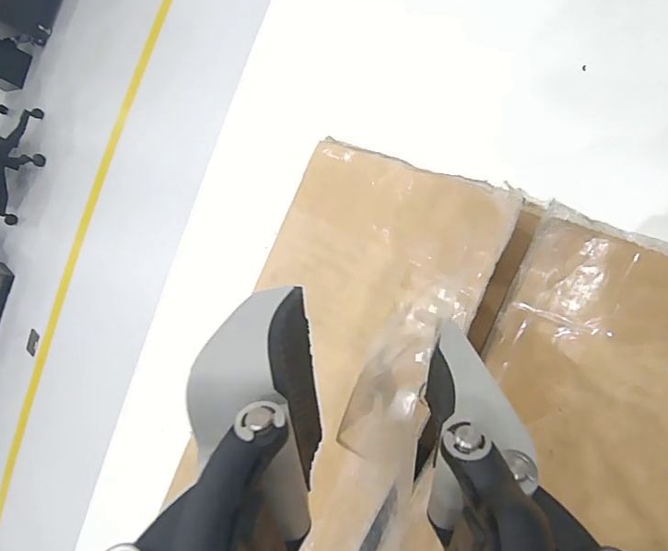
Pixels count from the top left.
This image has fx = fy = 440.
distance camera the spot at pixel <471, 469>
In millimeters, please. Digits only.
77
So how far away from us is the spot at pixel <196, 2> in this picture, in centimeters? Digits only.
200
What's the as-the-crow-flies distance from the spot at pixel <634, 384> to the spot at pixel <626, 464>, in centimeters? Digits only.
2
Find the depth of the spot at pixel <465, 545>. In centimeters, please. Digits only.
7
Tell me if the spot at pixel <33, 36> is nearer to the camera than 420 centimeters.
yes
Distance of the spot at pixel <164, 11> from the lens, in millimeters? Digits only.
2149
